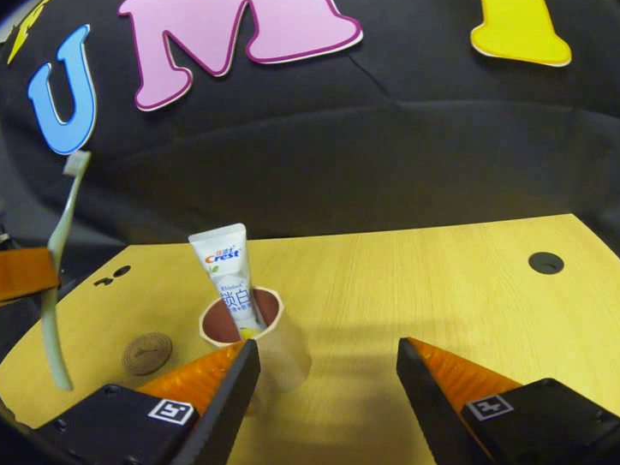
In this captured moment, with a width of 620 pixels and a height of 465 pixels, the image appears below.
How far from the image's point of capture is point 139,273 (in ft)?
1.770

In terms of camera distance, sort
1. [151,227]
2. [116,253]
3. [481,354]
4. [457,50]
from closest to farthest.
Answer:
[481,354] → [457,50] → [151,227] → [116,253]

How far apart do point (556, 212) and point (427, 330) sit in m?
0.351

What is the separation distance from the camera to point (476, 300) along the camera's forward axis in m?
0.247

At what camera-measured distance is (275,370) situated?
19.4 cm

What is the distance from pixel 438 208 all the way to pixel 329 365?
0.306 m

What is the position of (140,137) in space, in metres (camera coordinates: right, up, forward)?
(-0.307, 0.188, 0.397)

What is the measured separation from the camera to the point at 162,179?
1.523 feet

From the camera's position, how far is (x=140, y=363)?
0.274 metres

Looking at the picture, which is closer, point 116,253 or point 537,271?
point 537,271

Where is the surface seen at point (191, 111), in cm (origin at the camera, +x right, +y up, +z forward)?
(-18.3, 20.5, 35.3)

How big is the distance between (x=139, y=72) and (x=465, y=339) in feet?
1.936

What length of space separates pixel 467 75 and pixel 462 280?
29.1 centimetres

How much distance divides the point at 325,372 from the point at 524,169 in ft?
1.323

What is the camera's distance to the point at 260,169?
1.357 ft

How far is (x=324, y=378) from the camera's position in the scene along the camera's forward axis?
218mm

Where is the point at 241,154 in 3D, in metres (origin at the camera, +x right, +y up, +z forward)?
(-0.107, 0.135, 0.398)

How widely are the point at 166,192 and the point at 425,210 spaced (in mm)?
478

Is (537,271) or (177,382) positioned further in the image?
(537,271)

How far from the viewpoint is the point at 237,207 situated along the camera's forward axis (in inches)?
19.15

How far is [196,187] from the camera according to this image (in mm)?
466

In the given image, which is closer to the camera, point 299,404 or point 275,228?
point 299,404

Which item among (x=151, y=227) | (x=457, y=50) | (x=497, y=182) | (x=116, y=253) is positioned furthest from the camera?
(x=116, y=253)
